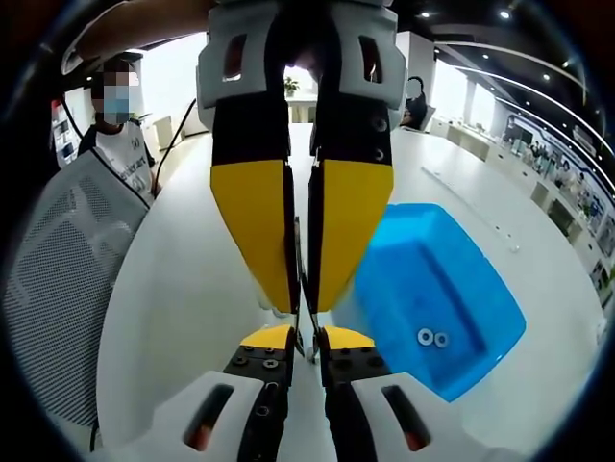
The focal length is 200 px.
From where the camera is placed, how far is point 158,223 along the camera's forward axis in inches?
9.33

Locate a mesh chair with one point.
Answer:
(57,279)

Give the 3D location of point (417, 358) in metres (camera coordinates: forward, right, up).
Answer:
(0.120, 0.084, -0.096)

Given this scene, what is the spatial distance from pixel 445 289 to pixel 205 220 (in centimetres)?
29.7

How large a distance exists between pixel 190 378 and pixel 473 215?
17.70 inches

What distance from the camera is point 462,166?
1.644 ft

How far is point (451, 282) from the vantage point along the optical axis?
0.561 ft

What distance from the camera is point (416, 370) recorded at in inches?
4.44

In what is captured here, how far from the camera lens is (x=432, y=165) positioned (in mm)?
449

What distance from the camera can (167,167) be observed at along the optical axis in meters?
2.36

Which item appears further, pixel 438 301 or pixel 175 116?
pixel 175 116

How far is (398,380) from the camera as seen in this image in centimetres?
5.4

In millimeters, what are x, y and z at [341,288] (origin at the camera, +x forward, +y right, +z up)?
(62, 10, -17)

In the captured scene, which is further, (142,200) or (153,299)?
(142,200)

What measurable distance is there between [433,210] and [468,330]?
0.439 ft

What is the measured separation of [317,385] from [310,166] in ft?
1.16

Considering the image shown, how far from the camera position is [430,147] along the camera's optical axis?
1.972ft

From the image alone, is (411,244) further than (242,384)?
Yes
